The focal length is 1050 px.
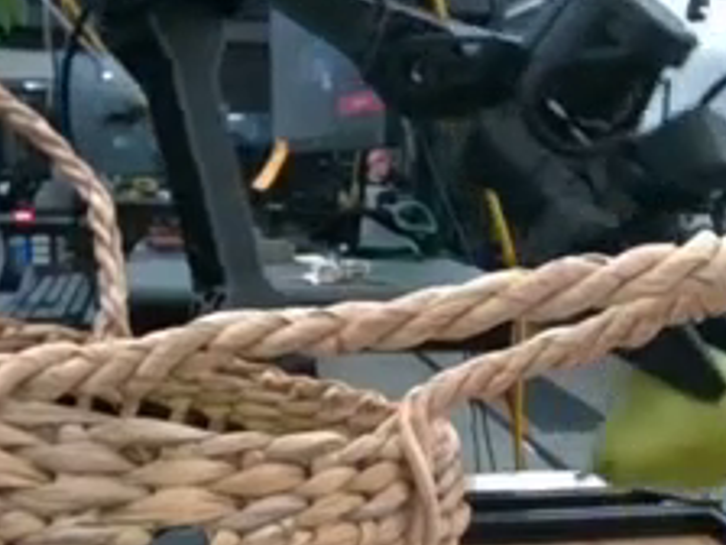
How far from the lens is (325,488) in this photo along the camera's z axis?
243 millimetres

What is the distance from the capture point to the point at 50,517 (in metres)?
0.203

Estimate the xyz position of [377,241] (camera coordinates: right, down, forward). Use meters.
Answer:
(0.026, -0.042, 1.549)

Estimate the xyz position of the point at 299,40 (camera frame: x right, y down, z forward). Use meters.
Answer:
(-0.072, -0.279, 1.332)

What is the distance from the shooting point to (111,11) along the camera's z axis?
2.414ft

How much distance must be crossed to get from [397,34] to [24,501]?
1.464 ft

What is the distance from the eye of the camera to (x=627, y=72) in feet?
1.761

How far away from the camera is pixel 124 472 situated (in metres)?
0.213

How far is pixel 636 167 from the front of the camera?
0.530 meters

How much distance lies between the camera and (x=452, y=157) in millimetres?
587

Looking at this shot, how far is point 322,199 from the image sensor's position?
158.5 cm

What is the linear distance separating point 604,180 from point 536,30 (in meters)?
0.089

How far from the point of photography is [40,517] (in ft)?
0.664

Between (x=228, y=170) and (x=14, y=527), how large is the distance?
1.822ft

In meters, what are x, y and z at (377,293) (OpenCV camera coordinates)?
(0.018, 0.024, 1.111)

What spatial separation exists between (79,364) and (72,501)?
26 mm
